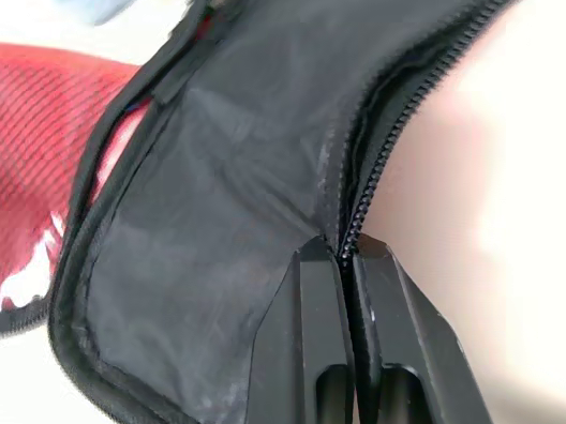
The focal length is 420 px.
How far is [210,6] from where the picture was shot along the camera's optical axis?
0.19 meters

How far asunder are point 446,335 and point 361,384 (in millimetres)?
15

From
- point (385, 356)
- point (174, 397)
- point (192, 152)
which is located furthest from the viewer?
point (192, 152)

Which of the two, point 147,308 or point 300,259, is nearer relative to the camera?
point 300,259

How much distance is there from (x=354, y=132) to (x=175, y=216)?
2.90 inches

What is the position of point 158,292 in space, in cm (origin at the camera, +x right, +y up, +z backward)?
(-3.9, -2.5, -13.2)

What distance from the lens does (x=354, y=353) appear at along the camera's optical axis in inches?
2.70

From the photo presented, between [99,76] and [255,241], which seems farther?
[99,76]

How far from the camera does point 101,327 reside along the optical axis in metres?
0.14

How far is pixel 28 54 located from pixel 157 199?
0.11 m

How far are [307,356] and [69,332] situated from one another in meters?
0.11

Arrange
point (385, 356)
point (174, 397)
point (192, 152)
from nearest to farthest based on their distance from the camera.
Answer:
point (385, 356) → point (174, 397) → point (192, 152)

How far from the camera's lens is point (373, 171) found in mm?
87

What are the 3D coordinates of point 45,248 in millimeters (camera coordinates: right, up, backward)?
(-94, -15, -169)

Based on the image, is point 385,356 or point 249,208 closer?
point 385,356

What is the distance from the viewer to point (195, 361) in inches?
4.47

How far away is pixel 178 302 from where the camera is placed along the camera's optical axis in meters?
0.13

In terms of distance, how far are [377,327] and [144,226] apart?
0.11 meters

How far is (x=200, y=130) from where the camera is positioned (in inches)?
6.08

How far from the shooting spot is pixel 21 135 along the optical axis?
0.18 metres

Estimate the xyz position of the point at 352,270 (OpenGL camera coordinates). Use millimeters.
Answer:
(13, -11, -77)

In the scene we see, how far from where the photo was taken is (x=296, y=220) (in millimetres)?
113

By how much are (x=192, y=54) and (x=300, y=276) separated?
13.7cm
